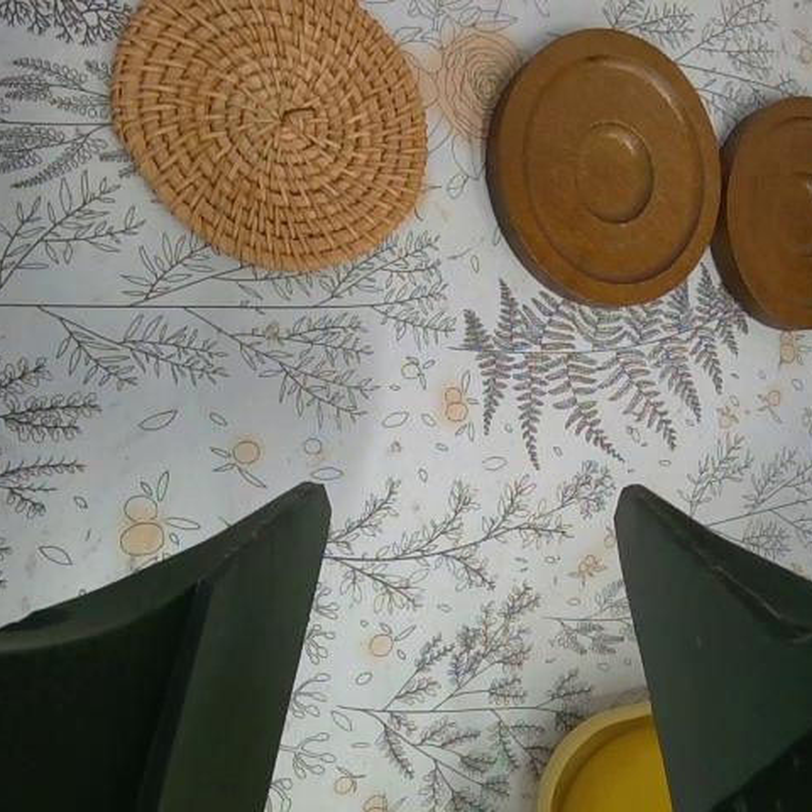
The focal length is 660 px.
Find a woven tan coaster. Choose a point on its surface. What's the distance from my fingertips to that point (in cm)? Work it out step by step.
Where the fingertips would meet: at (469, 497), depth: about 14.9 cm
Woven tan coaster: at (271, 127), depth: about 21.3 cm
Ahead = object depth - fingertip depth = 21.3 - 14.9 = 6.4 cm
Right of the fingertips: about -6.6 cm
Down from the fingertips: about -11.2 cm
Total distance = sqrt(ahead^2 + right^2 + down^2) = sqrt(6.4^2 + (-6.6)^2 + (-11.2)^2) = 14.5 cm
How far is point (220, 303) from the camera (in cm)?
21.6
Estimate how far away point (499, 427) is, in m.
0.26
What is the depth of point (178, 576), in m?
0.09
